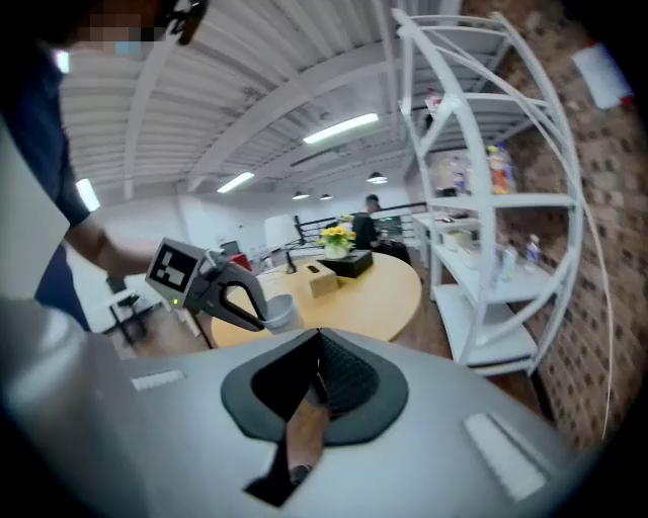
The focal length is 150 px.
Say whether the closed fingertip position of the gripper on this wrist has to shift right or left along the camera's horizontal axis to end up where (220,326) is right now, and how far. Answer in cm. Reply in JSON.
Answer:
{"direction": "left", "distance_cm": 38.0}

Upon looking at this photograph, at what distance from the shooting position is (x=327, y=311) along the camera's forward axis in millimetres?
482

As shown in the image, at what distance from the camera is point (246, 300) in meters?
0.64

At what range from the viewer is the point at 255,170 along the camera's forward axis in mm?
3727

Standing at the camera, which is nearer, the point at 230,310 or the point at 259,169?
the point at 230,310

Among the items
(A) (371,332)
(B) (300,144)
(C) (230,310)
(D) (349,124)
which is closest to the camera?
(C) (230,310)

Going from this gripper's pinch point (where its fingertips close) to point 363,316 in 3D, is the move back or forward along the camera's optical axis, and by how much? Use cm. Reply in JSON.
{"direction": "forward", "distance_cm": 31.4}

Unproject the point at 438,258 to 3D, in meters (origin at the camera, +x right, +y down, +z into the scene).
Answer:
(1.074, 0.044, 1.251)

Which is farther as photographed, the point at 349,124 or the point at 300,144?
the point at 300,144

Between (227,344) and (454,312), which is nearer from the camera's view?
(227,344)

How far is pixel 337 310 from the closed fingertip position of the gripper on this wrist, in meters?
0.40

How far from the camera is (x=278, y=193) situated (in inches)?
195.20

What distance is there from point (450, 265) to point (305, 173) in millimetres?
4790

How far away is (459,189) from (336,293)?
0.87 meters

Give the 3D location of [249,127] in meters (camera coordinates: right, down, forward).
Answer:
(-1.073, -1.789, 1.669)

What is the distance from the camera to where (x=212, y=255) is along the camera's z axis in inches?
7.23

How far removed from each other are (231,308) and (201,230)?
4.50 m

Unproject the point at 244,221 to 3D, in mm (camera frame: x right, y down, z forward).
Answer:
(-2622, -1069, 4573)

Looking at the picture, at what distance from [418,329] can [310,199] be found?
4.61 meters

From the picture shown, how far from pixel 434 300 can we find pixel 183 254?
1.84 meters

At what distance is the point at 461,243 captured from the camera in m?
0.89

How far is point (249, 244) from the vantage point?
4717 mm

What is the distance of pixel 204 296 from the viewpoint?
180mm

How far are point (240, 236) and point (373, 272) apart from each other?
15.684ft

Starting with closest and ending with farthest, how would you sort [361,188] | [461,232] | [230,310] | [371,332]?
[230,310] → [371,332] → [461,232] → [361,188]

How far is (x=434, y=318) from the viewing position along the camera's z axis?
1.13 meters

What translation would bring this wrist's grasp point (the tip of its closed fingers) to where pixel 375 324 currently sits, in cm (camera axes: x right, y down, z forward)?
(14.0, 13.6, 27.1)
